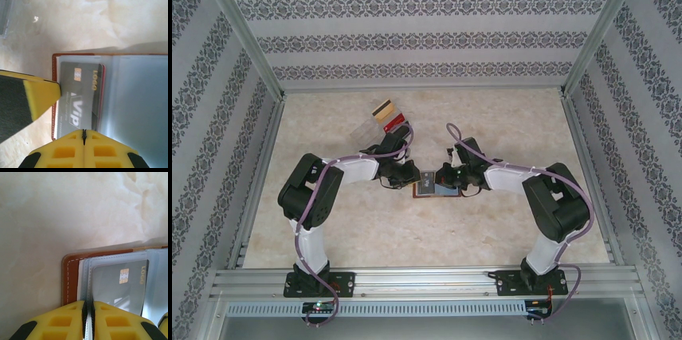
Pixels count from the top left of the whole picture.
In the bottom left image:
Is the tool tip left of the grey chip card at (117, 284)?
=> yes
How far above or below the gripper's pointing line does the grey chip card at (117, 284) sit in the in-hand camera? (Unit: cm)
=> up: 0.9 centimeters
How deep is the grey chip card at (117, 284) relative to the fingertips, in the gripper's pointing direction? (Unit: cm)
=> 1.4 centimeters
